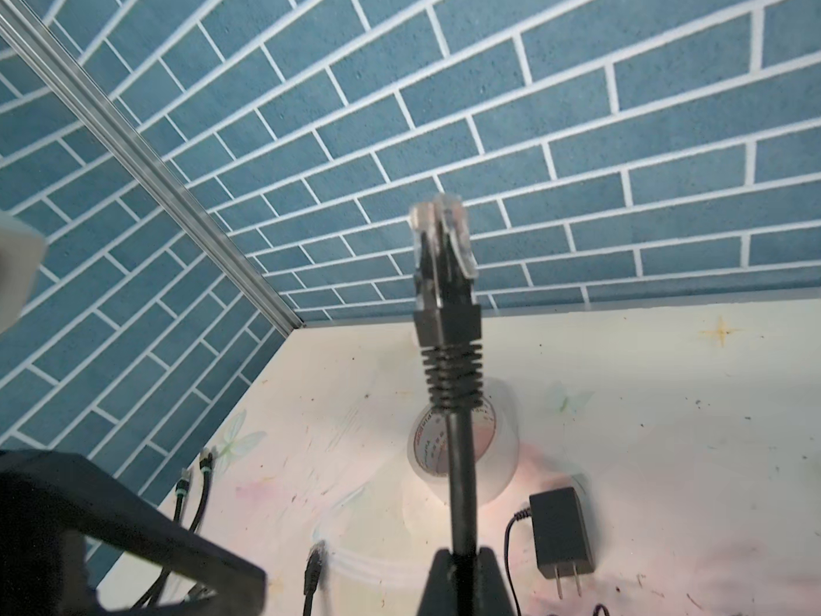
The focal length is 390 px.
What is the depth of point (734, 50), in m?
0.27
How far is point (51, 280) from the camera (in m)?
0.50
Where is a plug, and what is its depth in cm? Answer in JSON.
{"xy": [561, 542], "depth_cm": 27.1}
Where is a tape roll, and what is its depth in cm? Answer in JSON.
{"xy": [495, 435], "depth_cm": 32.7}
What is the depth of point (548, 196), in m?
0.40
